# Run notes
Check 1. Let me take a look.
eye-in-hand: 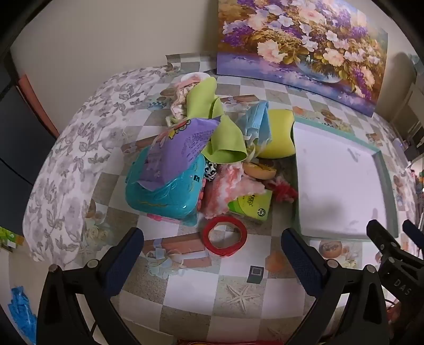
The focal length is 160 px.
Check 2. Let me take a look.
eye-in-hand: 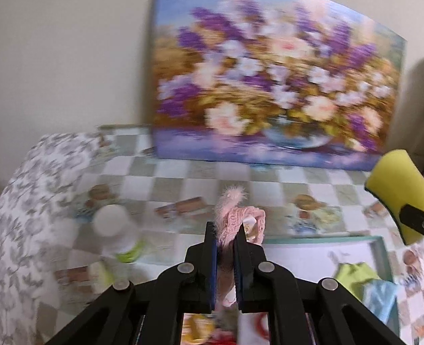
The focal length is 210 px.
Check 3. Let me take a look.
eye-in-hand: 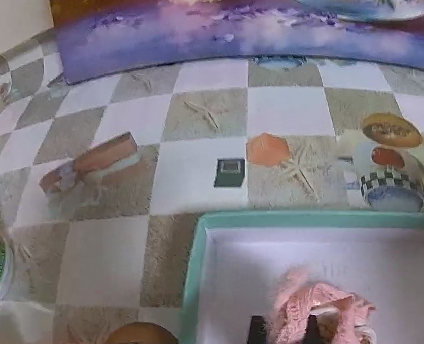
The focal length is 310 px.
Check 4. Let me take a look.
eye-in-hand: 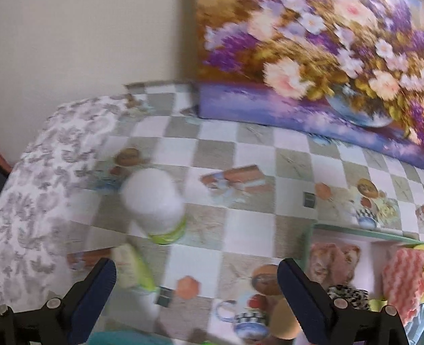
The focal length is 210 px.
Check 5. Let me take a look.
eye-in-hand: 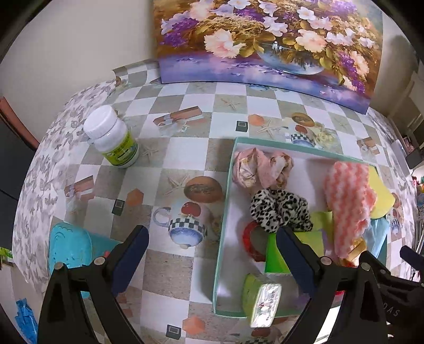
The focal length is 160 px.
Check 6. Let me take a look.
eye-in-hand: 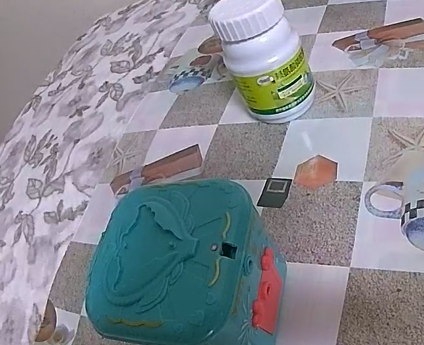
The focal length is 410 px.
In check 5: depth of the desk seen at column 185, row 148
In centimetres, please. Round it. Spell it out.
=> Twenty-six centimetres.
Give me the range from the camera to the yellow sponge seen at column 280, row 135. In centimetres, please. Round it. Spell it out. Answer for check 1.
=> Twenty-three centimetres.
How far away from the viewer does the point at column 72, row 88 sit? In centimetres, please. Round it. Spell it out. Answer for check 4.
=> Forty-seven centimetres.
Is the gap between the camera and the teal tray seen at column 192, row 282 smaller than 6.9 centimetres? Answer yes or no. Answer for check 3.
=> No.
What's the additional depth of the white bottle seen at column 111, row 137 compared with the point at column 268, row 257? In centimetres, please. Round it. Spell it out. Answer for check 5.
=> Four centimetres.
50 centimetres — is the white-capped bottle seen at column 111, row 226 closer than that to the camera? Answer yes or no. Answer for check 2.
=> Yes.
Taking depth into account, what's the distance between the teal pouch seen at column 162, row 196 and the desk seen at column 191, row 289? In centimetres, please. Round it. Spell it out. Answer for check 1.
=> Thirteen centimetres.
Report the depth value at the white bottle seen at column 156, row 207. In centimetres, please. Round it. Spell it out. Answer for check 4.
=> Seventeen centimetres.
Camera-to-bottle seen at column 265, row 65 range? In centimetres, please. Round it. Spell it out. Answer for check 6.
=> Twenty-eight centimetres.
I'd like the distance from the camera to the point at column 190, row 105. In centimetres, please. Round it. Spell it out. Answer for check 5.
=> Thirty centimetres.
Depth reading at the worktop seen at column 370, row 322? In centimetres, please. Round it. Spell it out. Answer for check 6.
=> Nineteen centimetres.
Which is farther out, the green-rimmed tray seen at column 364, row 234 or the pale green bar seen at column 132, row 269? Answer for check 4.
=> The green-rimmed tray.
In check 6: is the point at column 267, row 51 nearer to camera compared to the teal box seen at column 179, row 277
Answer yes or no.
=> No.
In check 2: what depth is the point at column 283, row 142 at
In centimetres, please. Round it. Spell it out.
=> Forty-three centimetres.
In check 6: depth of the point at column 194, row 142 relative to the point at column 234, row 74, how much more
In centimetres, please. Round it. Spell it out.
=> Six centimetres.
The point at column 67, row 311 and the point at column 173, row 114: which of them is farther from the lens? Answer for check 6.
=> The point at column 173, row 114.
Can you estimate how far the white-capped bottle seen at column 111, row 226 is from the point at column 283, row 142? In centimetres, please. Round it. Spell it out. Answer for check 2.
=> Thirty-seven centimetres.
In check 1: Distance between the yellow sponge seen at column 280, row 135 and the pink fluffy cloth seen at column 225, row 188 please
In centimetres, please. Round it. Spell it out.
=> Thirteen centimetres.
